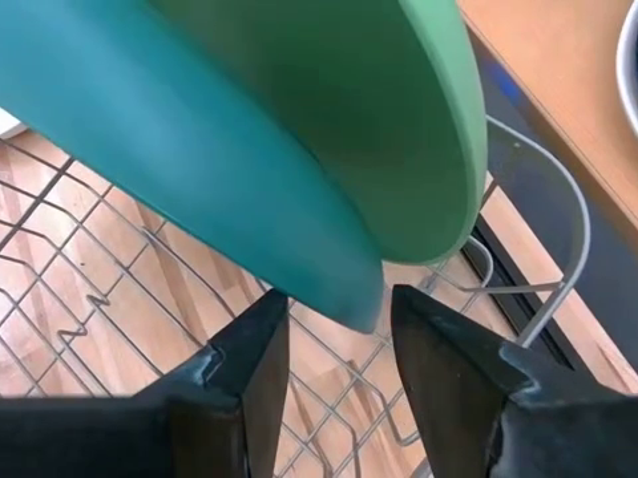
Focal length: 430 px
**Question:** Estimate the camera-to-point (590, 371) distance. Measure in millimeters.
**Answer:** 261

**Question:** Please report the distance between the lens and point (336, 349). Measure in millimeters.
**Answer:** 300

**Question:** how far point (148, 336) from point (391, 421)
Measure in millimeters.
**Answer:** 190

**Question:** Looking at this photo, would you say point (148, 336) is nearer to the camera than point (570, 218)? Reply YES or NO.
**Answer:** NO

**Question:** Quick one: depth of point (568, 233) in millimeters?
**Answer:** 285

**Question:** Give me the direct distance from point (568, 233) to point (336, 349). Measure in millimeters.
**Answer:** 169

